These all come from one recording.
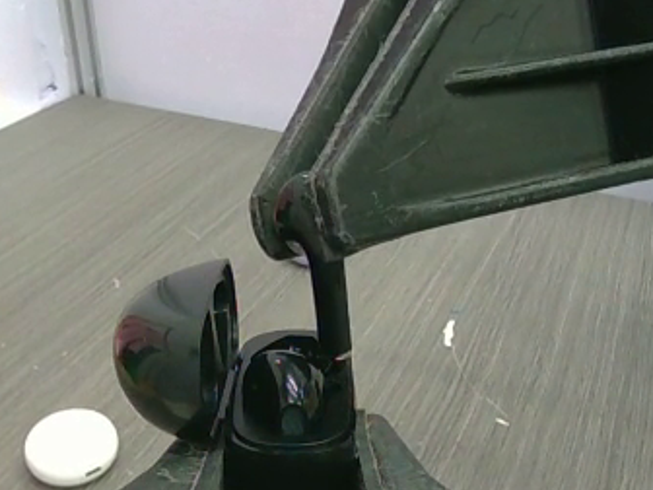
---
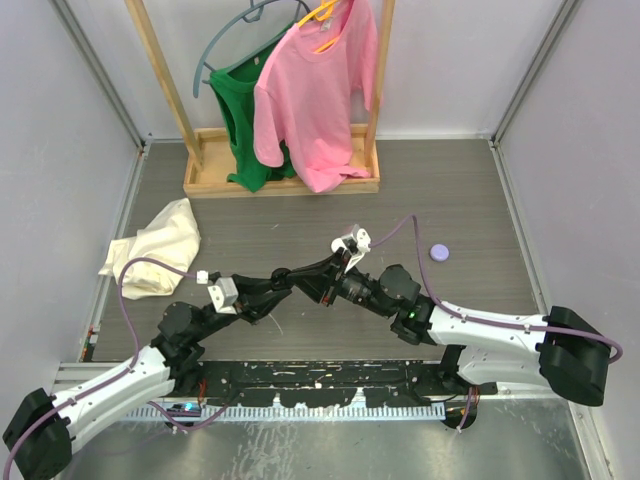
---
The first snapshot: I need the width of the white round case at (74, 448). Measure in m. 0.049
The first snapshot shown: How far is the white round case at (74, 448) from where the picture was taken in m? 0.407
